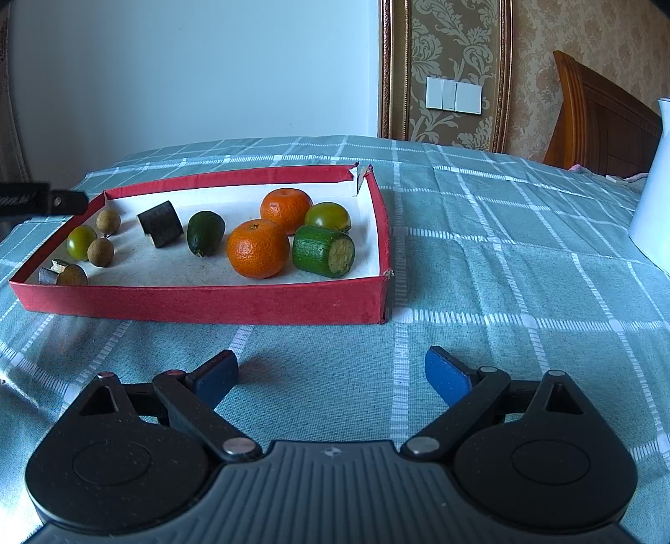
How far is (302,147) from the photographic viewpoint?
50.2 centimetres

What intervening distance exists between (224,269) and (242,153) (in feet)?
1.143

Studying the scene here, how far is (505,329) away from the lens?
0.169 m

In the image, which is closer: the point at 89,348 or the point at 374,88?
the point at 89,348

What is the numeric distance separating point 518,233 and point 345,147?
331 mm

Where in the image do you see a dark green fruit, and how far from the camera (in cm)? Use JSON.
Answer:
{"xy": [205, 232], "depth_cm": 22.2}

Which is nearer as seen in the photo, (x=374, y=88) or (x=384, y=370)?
(x=384, y=370)

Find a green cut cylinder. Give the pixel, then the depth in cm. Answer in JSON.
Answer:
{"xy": [323, 250], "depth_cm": 19.3}

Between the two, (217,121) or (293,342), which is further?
(217,121)

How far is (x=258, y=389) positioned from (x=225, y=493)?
104mm

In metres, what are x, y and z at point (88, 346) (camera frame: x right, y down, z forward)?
(-0.161, 0.044, 0.156)

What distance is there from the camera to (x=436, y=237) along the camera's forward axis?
10.01 inches

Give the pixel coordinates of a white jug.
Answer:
[653, 184]

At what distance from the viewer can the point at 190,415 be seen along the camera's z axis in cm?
6.4

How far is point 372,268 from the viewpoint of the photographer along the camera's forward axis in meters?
0.210

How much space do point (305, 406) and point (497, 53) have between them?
3.140ft

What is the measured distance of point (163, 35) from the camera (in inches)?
21.83

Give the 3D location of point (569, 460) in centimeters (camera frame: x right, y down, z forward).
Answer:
(4.8, 3.7, 4.1)

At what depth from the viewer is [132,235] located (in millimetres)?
262

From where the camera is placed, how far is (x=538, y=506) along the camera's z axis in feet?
0.110
